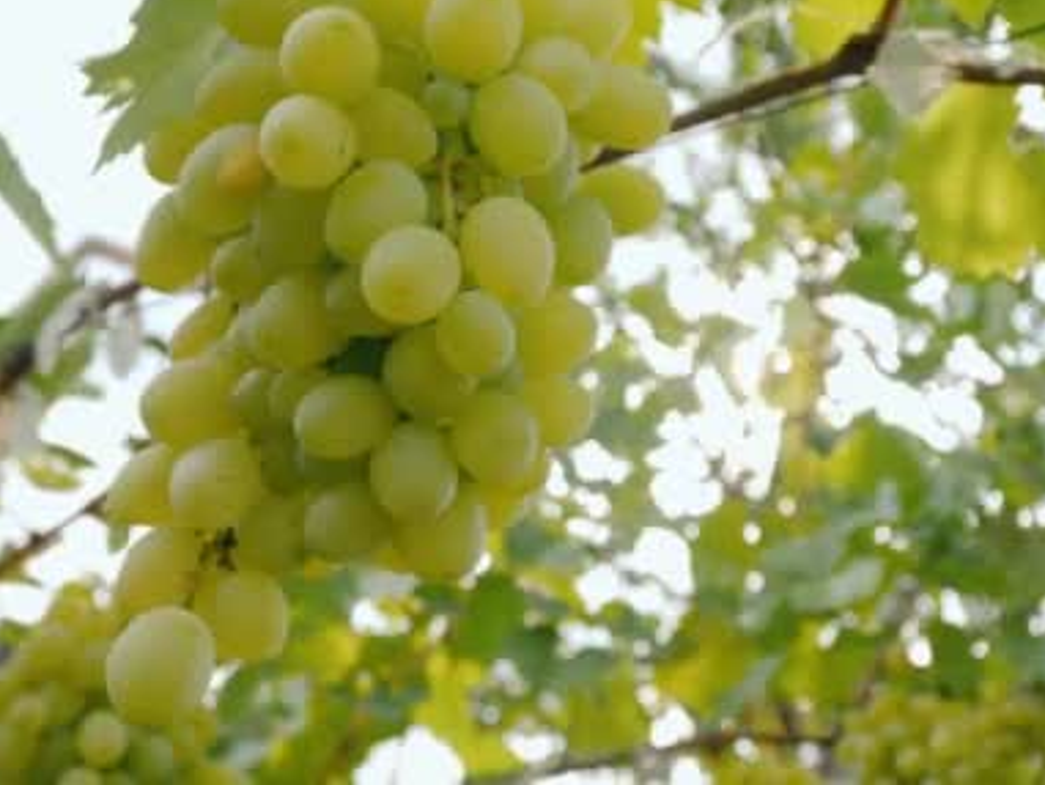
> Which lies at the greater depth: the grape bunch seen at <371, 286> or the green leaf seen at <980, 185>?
The green leaf.
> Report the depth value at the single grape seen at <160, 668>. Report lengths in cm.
43.1 centimetres.
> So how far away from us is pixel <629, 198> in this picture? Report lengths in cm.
52.1 centimetres.
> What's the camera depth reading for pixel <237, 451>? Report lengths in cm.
45.7 centimetres.
